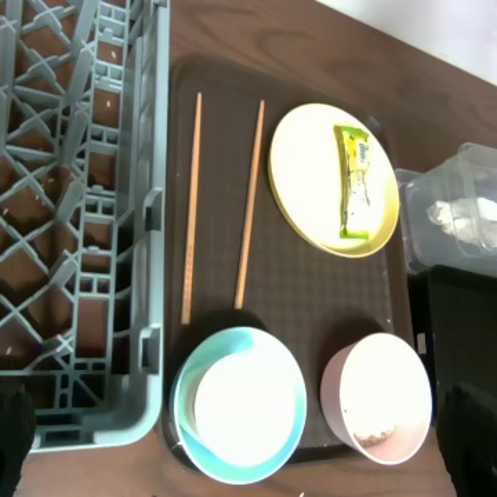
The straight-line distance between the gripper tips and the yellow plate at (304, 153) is 44.1 cm.
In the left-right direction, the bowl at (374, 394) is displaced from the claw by 14.8 cm right.
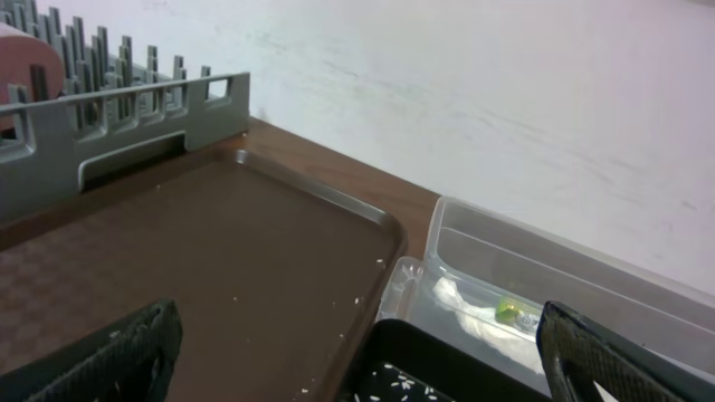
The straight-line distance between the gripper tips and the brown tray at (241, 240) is 30.7 cm.
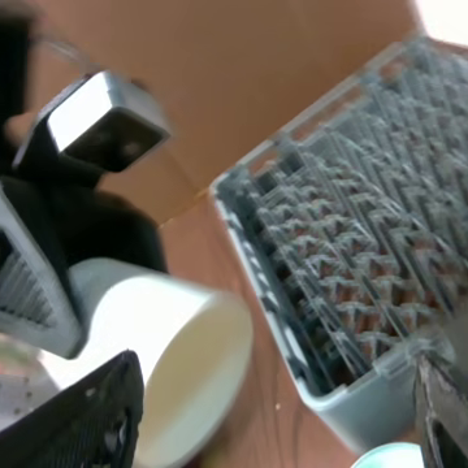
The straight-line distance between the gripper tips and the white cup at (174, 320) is 5.8 cm.
